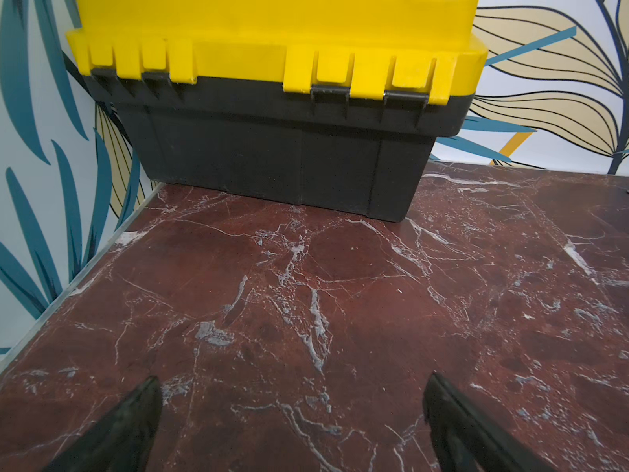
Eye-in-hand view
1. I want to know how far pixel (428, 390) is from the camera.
3.8 inches
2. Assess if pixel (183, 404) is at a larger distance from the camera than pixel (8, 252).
No
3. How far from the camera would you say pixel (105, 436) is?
2.5 inches
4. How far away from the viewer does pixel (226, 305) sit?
8.7 inches
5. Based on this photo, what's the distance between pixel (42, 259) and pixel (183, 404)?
8.8 inches
